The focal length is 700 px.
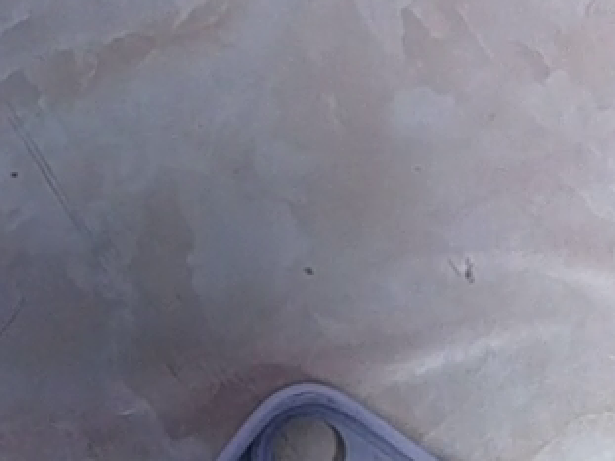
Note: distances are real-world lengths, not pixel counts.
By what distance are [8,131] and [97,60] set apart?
0.027 m

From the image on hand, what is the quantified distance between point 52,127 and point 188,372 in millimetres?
65

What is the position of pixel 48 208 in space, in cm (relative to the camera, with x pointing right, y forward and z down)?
(-5.9, 15.1, -0.5)

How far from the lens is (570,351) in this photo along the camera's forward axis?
0.159 meters

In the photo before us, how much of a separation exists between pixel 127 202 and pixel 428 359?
0.251 feet

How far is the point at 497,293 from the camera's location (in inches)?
6.26

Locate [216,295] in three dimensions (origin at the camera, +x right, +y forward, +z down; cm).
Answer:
(-2.0, 15.3, 1.4)

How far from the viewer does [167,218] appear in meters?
0.154

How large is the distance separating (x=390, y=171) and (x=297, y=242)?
0.027m

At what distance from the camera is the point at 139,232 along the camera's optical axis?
153 millimetres

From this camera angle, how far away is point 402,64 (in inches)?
6.40

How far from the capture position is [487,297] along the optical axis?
0.159m

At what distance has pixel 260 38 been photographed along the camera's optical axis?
0.525 feet

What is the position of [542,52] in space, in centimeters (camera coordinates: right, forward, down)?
(6.0, 16.7, -4.4)

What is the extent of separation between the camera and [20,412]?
0.479 feet

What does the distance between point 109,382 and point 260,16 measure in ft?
0.301

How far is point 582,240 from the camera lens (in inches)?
6.39
